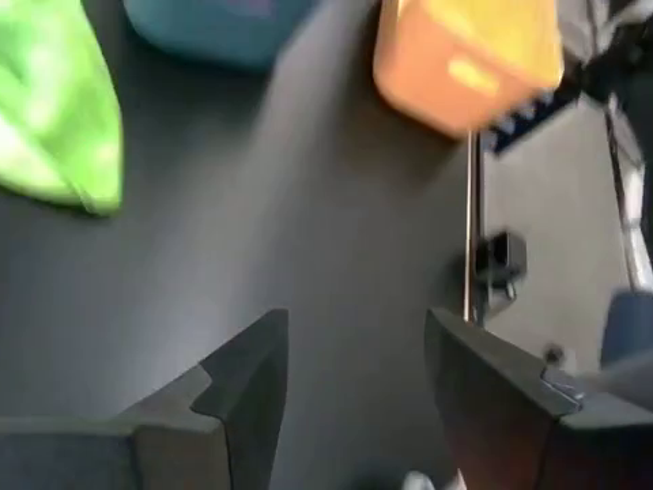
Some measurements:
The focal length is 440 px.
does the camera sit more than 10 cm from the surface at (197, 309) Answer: yes
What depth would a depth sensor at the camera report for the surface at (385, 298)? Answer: 40.6 cm
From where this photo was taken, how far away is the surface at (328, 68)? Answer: 49.2 cm
